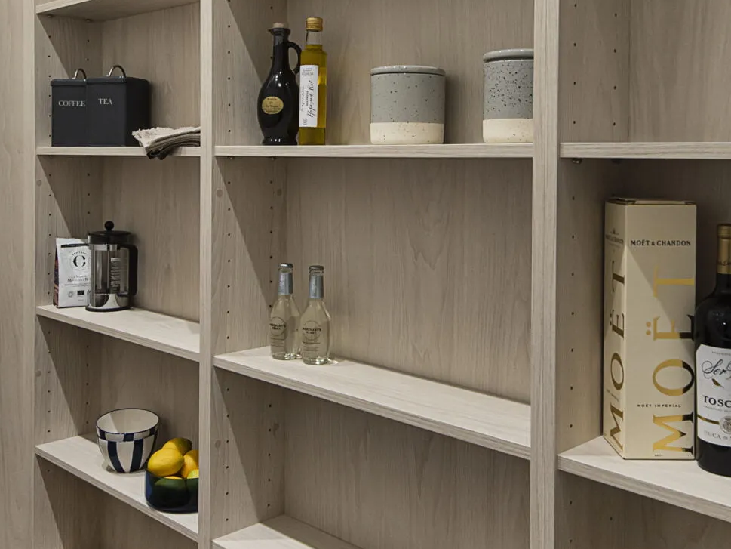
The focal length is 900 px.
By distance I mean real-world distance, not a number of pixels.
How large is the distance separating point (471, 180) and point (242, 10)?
62 centimetres

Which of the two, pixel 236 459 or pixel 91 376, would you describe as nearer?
pixel 236 459

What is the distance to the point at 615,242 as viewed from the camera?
1250 mm

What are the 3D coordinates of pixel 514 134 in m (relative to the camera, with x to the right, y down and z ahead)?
(0.23, -0.22, 1.35)

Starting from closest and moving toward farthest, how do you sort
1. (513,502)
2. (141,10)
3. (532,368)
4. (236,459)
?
1. (532,368)
2. (513,502)
3. (236,459)
4. (141,10)

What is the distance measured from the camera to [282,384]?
167cm

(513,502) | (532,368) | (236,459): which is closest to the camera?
(532,368)

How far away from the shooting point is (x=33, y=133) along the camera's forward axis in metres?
2.38

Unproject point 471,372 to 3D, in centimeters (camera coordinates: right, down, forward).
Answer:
(19, 17, 163)

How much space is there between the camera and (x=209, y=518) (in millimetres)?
1867

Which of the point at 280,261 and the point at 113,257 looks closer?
the point at 280,261

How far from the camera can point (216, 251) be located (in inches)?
71.2

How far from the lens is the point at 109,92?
2.25 meters

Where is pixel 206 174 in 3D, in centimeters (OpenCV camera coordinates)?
(-32, -21, 180)

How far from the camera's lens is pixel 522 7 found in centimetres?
147

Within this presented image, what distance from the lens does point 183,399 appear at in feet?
7.60

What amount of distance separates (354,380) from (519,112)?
0.60 metres

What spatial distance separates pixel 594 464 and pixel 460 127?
0.64 meters

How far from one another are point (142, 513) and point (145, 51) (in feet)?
3.91

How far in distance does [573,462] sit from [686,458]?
15 centimetres

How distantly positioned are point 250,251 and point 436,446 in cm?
54

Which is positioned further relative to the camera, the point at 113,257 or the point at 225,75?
the point at 113,257

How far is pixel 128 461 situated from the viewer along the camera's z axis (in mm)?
2279
